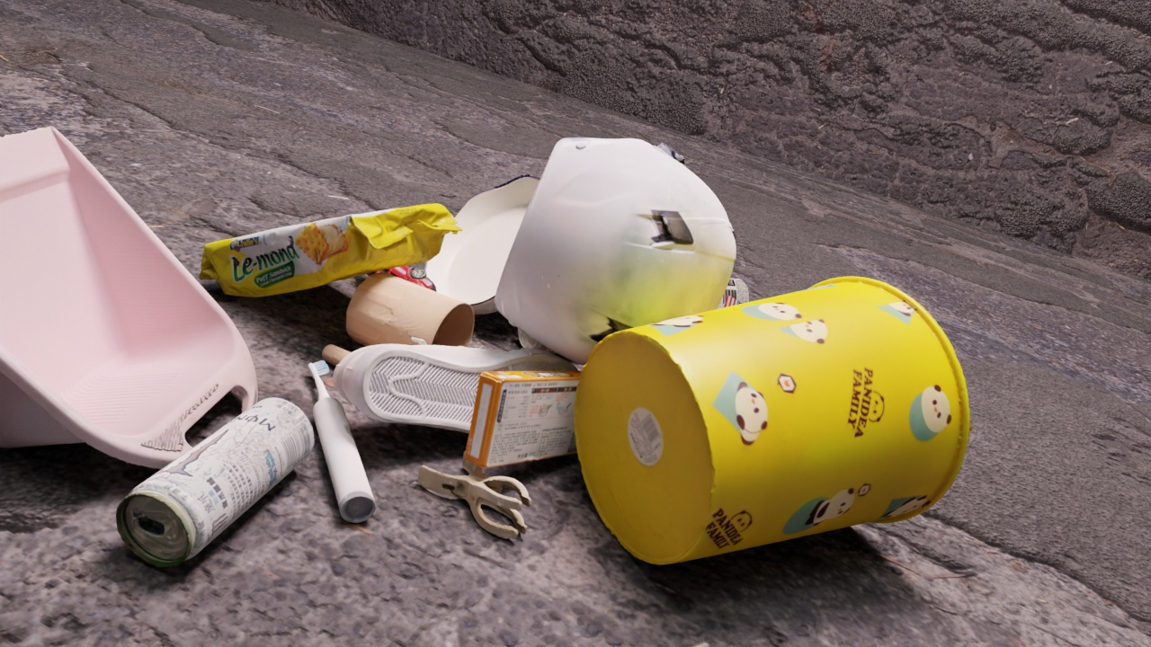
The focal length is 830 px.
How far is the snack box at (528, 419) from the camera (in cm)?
72.0
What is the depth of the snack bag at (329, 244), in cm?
88.8
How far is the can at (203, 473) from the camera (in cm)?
58.2
